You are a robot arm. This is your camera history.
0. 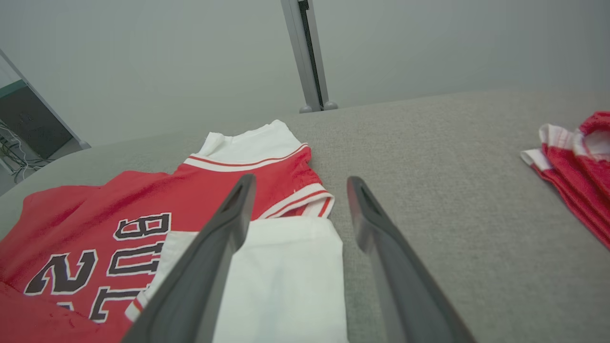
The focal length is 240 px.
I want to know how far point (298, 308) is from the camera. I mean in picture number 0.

13.8 cm

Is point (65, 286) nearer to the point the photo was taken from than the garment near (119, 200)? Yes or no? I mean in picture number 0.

yes

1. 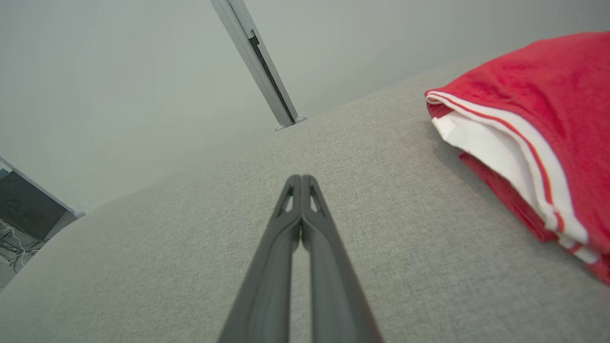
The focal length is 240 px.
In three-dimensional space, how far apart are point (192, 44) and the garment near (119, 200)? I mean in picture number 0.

51.3 cm

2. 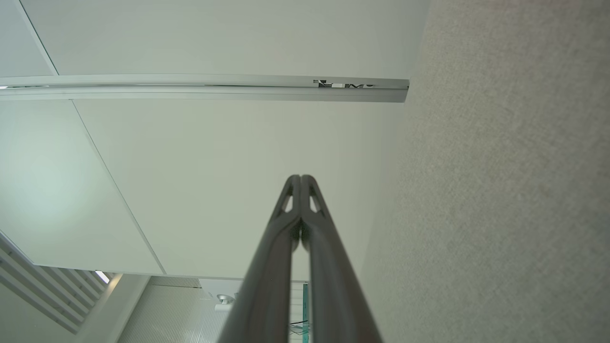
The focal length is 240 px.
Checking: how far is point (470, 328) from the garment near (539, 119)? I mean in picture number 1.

13.2 cm

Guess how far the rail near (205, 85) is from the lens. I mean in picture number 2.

65.5 cm

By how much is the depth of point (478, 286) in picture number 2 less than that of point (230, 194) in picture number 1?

12.3 cm

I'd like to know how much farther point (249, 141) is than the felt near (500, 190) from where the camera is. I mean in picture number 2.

57.4 cm

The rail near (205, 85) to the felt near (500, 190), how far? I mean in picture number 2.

69.2 cm

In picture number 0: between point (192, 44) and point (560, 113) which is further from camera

point (192, 44)

